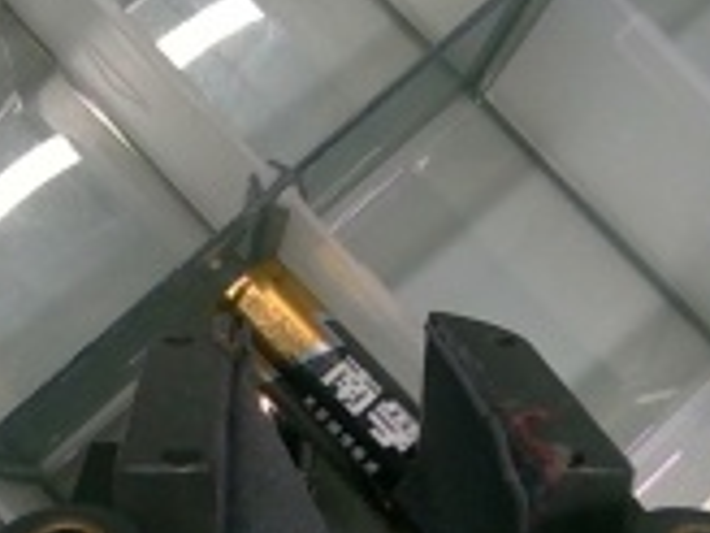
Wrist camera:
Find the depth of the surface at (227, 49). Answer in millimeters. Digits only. 159
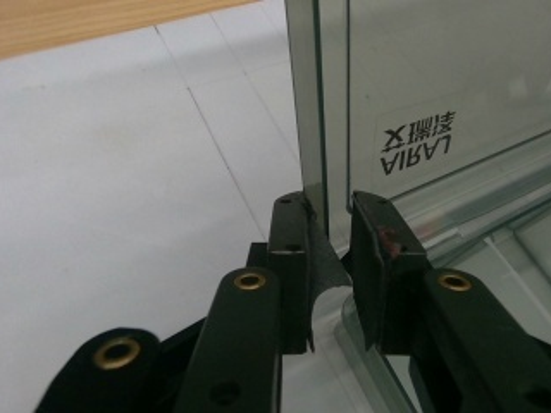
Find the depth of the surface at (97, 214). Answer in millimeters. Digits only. 155
